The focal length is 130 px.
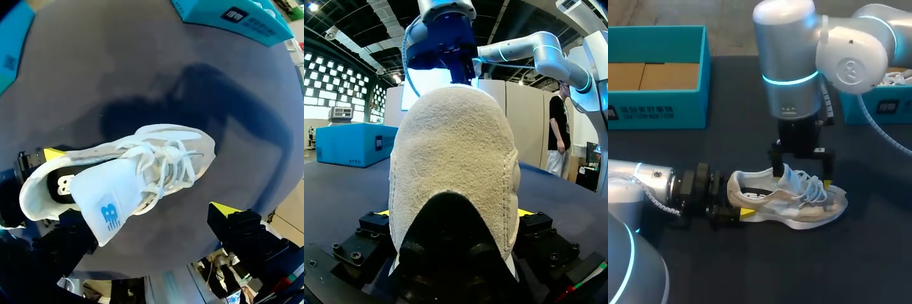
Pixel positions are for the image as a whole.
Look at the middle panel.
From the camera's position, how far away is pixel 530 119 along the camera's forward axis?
6.775ft

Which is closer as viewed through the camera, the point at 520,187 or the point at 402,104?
the point at 520,187

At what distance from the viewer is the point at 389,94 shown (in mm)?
2263

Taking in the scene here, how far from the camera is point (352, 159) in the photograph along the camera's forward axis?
0.340 m

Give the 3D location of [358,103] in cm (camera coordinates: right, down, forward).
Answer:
(-480.9, -244.6, 498.0)

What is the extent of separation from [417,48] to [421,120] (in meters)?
0.161

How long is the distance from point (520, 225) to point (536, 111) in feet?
8.380

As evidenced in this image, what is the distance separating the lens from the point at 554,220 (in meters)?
0.137

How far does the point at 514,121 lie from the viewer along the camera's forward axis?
6.834 ft

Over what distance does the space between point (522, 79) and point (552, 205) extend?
250.95 inches

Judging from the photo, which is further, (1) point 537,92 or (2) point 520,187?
(1) point 537,92

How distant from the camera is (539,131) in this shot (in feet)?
6.840

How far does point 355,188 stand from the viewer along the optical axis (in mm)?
206

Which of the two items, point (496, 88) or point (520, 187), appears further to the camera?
point (496, 88)

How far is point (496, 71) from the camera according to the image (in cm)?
500.3

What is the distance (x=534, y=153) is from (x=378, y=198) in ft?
8.150

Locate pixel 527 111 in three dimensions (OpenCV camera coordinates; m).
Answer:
(1.254, -0.727, 2.052)
